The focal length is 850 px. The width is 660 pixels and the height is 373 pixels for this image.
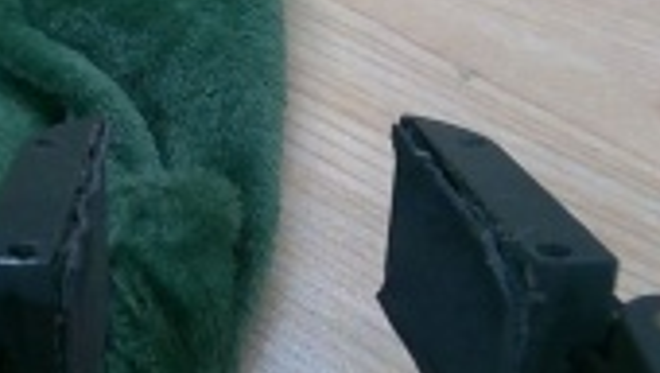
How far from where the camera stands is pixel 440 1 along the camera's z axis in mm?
180

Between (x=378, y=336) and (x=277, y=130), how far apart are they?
39 millimetres

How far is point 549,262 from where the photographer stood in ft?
0.247

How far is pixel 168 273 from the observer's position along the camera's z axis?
0.380 ft

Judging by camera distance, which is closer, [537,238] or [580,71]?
[537,238]

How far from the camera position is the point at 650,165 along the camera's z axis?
16.3 cm

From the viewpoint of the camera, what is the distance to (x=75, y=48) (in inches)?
5.87

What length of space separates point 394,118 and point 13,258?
0.107 m

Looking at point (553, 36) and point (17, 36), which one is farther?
point (553, 36)

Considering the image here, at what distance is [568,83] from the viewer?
0.171 meters

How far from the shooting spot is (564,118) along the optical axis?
6.58 inches

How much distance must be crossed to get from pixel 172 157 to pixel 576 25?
0.286ft

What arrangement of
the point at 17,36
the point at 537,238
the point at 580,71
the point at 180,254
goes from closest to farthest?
the point at 537,238, the point at 180,254, the point at 17,36, the point at 580,71

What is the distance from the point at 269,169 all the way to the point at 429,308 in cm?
5.6

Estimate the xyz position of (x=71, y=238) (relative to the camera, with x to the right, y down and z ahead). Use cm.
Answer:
(-2.4, 0.5, 7.5)

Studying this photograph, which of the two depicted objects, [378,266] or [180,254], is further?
[378,266]

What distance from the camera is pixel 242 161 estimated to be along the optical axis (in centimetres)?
14.4

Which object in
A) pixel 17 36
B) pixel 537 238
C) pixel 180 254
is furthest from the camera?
pixel 17 36

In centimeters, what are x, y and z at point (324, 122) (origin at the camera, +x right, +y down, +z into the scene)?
(-0.2, -1.3, 16.5)

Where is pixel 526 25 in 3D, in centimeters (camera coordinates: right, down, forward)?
(3.8, -3.3, 17.7)

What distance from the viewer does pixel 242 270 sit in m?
0.139

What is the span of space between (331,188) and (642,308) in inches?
3.46

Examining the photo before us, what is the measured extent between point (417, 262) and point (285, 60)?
0.269 ft
